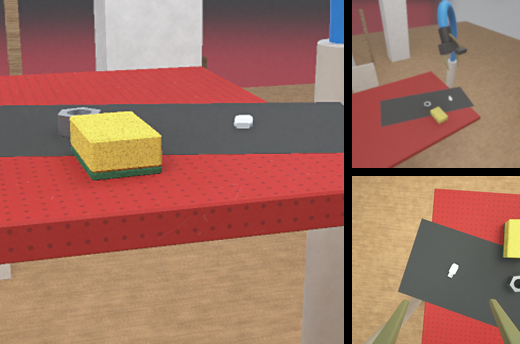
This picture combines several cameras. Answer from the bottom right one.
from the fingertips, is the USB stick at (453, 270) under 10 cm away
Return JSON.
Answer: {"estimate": false}
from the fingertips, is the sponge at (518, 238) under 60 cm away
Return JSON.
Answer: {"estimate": true}
